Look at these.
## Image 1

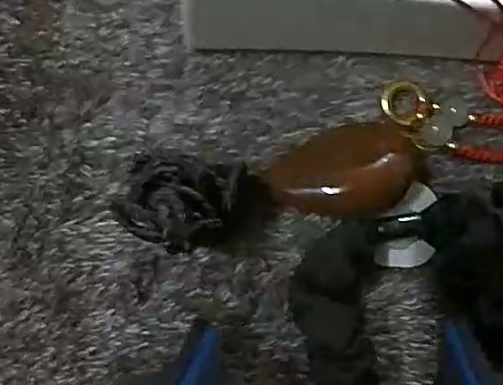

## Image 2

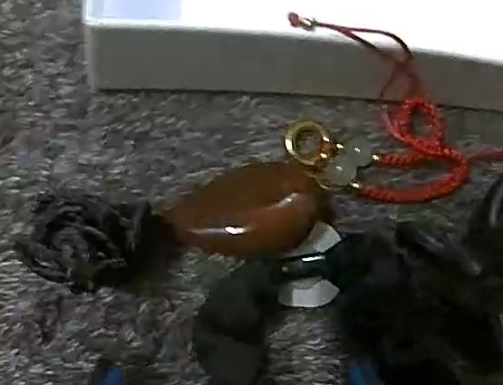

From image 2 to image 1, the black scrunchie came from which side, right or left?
Left
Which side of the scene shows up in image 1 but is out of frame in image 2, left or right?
Left
